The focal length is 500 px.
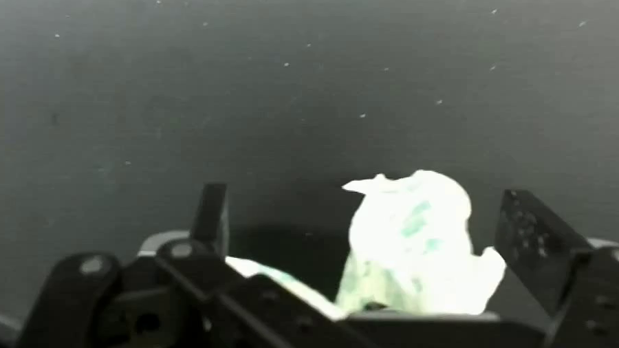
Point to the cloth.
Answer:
(410, 227)

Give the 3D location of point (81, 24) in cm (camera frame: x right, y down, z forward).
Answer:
(-13.3, -8.8, 28.3)

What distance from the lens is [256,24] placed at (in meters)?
0.285

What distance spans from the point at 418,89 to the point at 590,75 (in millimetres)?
97

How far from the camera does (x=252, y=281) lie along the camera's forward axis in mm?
98

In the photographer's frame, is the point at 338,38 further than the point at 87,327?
Yes

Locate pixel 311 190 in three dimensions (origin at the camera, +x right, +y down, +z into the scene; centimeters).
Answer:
(0.1, 1.0, 32.8)

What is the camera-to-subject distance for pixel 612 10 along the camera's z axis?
28.7 centimetres

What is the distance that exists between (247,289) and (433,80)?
0.774 ft

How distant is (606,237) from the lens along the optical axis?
346 mm

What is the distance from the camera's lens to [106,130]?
1.014ft

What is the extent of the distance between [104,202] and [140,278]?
239 mm

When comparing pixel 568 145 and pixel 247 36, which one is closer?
pixel 247 36

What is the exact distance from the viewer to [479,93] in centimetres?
30.5

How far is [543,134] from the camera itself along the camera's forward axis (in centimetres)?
31.6

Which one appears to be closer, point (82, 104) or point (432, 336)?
point (432, 336)

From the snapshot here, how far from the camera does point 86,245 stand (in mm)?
343

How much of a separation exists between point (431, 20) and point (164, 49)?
0.155m
